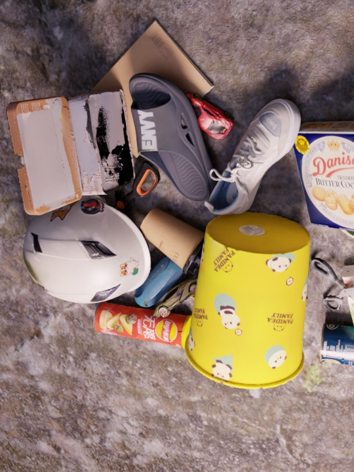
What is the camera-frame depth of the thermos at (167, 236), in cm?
117.3
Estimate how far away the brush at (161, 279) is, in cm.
123.3
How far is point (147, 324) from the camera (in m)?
1.28
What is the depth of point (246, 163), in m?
0.98
